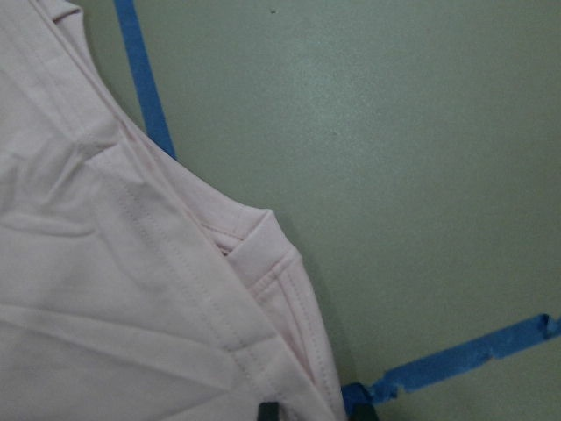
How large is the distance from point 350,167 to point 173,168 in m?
0.082

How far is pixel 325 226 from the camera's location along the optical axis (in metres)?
0.179

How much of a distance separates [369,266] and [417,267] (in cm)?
2.0

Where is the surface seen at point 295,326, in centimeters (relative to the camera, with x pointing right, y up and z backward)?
(0.6, -4.7, -16.2)

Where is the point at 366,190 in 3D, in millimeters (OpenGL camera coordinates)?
(39, 8, -184)

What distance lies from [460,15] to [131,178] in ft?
0.610

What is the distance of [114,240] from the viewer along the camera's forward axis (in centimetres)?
17.4

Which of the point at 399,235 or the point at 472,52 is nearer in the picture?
the point at 399,235

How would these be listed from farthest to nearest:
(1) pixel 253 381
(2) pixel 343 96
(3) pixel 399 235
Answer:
(2) pixel 343 96, (3) pixel 399 235, (1) pixel 253 381

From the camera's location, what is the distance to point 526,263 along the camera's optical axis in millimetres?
170

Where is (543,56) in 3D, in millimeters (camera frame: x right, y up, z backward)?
(132, 77, -203)

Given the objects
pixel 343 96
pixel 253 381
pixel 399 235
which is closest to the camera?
pixel 253 381

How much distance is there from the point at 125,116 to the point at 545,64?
0.209 metres

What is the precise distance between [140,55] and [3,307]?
0.440 feet

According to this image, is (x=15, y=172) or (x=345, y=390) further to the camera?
(x=15, y=172)

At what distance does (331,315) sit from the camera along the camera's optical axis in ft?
0.546

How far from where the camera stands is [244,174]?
0.616 ft

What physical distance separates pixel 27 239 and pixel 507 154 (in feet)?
0.718

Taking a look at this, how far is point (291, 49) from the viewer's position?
0.685ft

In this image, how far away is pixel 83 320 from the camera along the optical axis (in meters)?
0.166

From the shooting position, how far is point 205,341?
0.527 ft

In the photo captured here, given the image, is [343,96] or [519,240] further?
[343,96]

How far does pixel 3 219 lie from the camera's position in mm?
179
